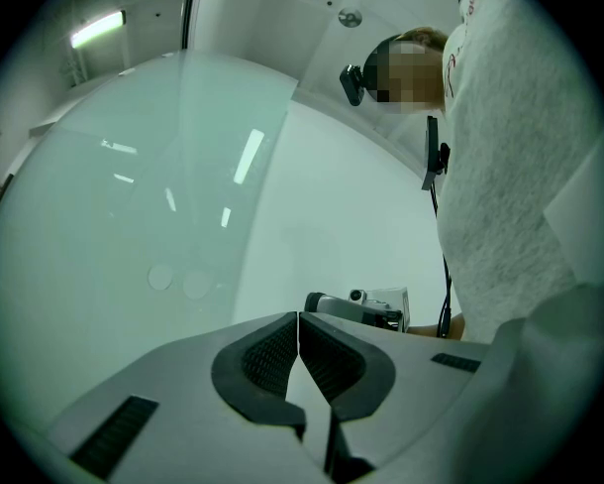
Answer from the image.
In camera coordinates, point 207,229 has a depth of 44.8 cm.
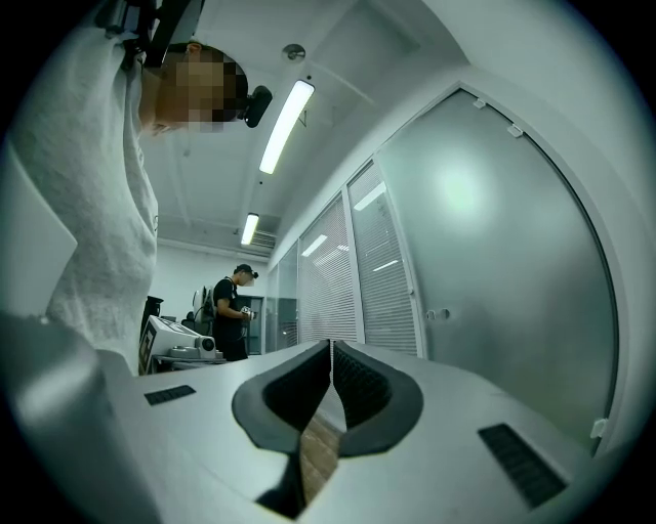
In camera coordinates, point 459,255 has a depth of 56.9 cm.
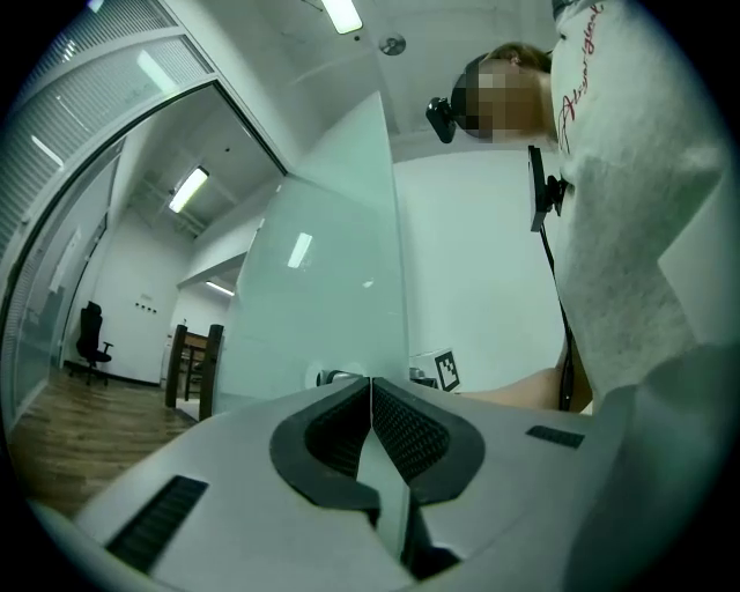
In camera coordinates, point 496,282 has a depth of 65.4 cm.
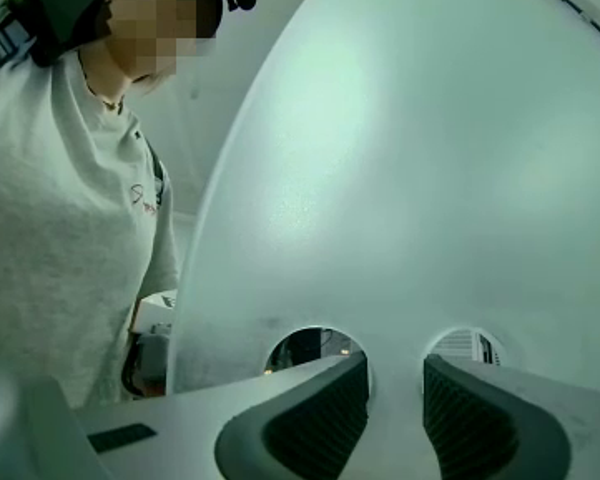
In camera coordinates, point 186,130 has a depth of 320.9 cm.
